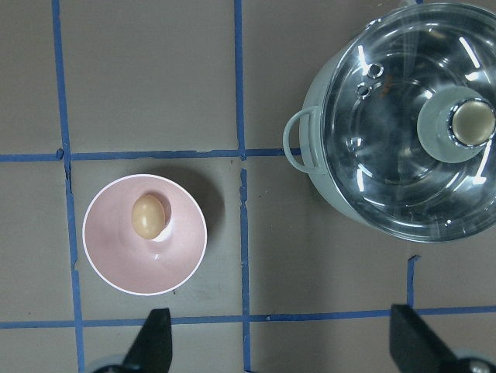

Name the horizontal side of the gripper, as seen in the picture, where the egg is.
Left.
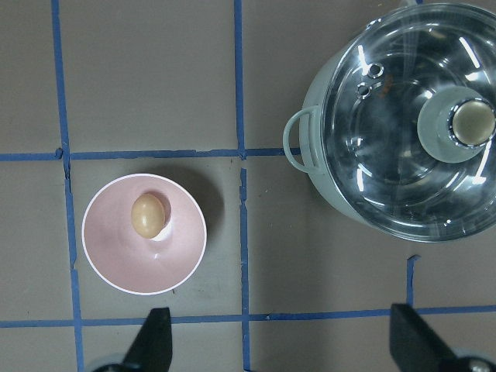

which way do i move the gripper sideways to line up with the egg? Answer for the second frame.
Left.
